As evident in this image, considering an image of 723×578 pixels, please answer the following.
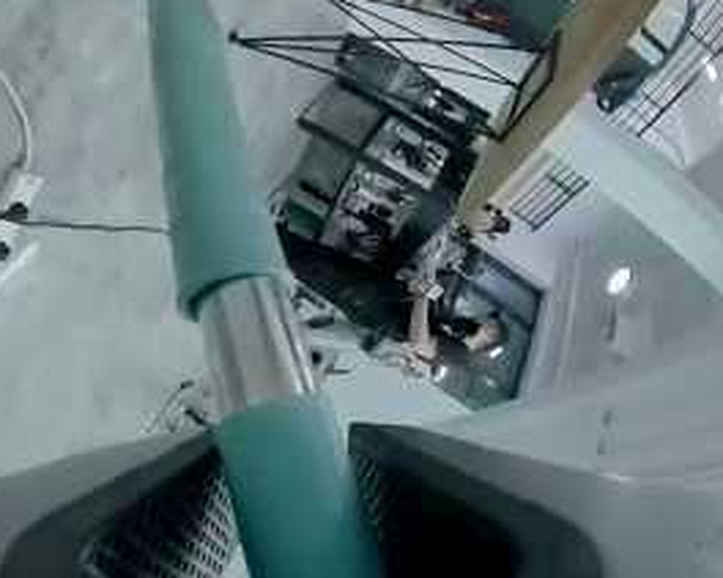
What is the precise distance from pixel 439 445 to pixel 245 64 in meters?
1.189

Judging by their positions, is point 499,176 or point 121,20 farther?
point 499,176

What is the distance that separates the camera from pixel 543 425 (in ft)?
11.293

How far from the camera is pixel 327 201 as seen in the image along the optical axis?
2778 mm

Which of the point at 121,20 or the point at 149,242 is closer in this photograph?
the point at 121,20

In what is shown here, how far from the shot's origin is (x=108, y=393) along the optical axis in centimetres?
159.6

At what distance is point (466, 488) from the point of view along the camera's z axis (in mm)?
80

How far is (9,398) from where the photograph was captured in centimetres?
87.6

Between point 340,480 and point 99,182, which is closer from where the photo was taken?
point 340,480

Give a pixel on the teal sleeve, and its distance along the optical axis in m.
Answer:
[297, 494], 0.089 m

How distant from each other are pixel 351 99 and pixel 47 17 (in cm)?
184.7

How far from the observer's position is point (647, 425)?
2536mm

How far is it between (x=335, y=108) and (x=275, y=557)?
2.301 meters

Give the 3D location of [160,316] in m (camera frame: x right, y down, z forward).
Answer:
(-0.852, 0.135, 1.637)

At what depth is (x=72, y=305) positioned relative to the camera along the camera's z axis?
3.082 feet

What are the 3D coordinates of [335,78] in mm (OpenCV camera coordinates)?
(-109, -1085, 1958)

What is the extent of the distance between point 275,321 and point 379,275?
221.4cm

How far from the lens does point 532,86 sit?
87.6 cm
